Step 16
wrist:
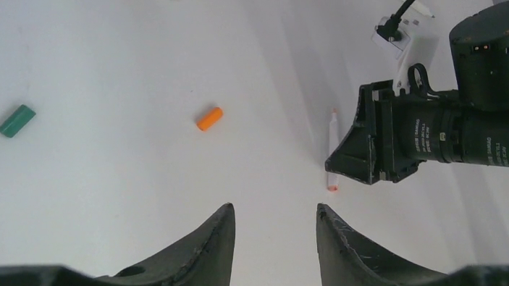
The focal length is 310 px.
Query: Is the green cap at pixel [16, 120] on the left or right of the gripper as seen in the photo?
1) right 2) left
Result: 2) left
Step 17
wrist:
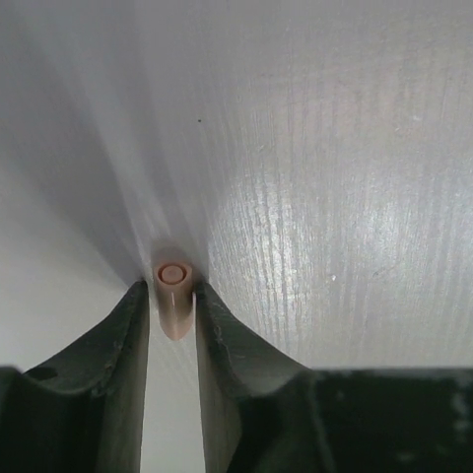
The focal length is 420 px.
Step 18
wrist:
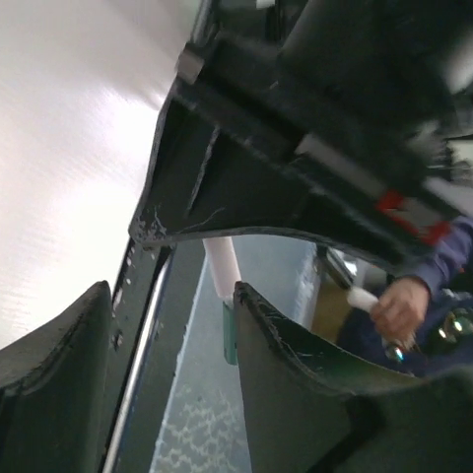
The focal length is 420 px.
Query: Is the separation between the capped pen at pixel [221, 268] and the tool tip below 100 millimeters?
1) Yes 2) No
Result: 1) Yes
